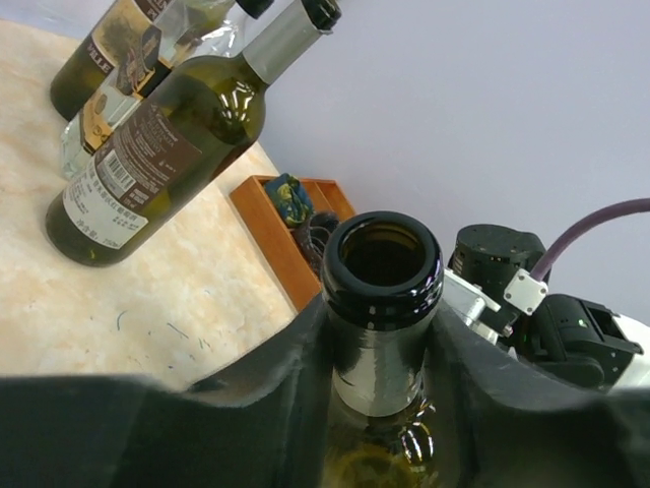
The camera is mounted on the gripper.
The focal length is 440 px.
Q1. Give the distance from the end effector fingertips to the wine bottle @ (190, 129). (in metres) A rough figure will do. Format: JSON
A1. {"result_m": 0.22}

